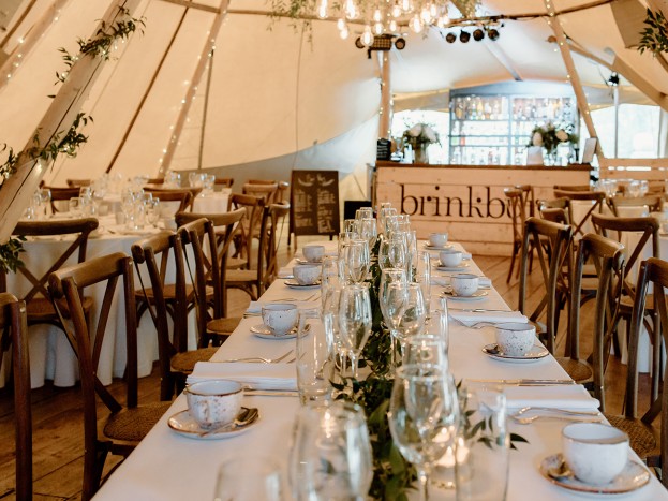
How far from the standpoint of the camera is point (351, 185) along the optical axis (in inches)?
568

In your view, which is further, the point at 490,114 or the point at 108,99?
the point at 490,114

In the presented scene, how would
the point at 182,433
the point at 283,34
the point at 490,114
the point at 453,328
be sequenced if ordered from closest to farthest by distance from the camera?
1. the point at 182,433
2. the point at 453,328
3. the point at 283,34
4. the point at 490,114

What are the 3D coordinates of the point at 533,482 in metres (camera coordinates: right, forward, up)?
(0.31, 1.29, -0.36)

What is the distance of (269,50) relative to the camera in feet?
36.5

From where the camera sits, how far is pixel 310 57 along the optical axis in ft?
37.9

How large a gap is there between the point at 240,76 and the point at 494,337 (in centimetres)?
944

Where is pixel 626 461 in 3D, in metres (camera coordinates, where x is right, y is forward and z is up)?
(0.46, 1.30, -0.33)

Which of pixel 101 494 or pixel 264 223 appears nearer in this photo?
pixel 101 494

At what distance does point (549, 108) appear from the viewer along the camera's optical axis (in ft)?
49.1

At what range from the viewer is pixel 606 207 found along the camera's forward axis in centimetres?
694

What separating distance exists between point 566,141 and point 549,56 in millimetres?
3070

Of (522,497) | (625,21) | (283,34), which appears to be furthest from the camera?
(283,34)

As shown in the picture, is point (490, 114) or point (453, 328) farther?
point (490, 114)

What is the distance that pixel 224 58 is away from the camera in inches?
431

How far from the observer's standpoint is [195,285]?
3807 millimetres

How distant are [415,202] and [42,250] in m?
5.94

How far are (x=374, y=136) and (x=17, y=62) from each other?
309 inches

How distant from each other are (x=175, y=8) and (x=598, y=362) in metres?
8.29

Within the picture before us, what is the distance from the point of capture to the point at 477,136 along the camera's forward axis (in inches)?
605

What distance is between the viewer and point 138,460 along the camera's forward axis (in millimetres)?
1408

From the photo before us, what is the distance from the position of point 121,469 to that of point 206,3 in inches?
374

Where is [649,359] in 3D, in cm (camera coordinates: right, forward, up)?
(175, 458, -61)
